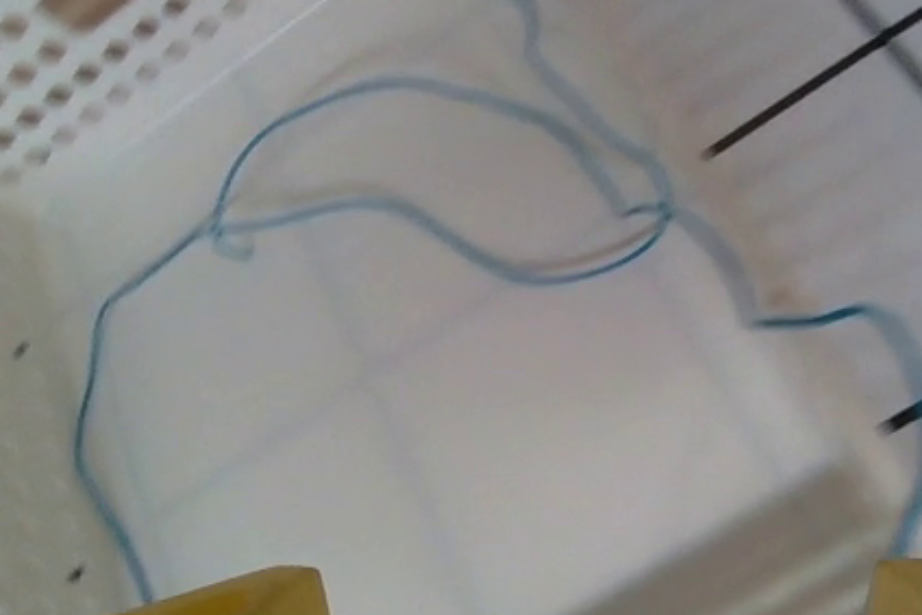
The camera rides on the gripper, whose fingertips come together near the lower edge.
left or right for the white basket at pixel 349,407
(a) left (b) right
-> (a)
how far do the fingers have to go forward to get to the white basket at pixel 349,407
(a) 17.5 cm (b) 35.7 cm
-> (a)
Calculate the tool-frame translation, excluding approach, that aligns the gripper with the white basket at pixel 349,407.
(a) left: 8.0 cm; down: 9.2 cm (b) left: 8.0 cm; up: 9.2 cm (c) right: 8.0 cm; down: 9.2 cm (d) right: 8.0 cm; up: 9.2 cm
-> (a)
